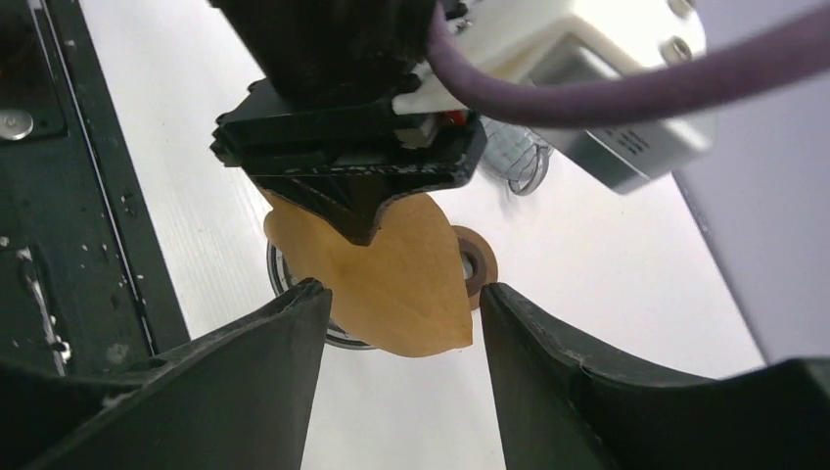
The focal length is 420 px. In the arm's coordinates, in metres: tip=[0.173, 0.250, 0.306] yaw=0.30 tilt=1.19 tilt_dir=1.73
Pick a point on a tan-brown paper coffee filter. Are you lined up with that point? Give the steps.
Tan-brown paper coffee filter: pixel (392, 279)
Where the gripper would land if lowered straight down: (364, 305)
Gap right in the image: about 0.012 m
Gap up in the image: about 0.012 m
Image right, in the arm's axes = (cos(yaw), sin(yaw)) = (cos(0.30), sin(0.30)) = (0.955, 0.296)
Image up, in the arm's axes = (-sin(yaw), cos(yaw)) = (-0.296, 0.955)
Move = gap right * image right + gap up * image up = 0.012 * (0.955, 0.296) + 0.012 * (-0.296, 0.955) = (0.008, 0.015) m
Goal = tip + move = (0.173, 0.250) + (0.008, 0.015) = (0.181, 0.265) m
Distance to move = sqrt(0.008^2 + 0.015^2) = 0.017 m
Lined up (within 0.02 m)? 0.017 < 0.02, so yes
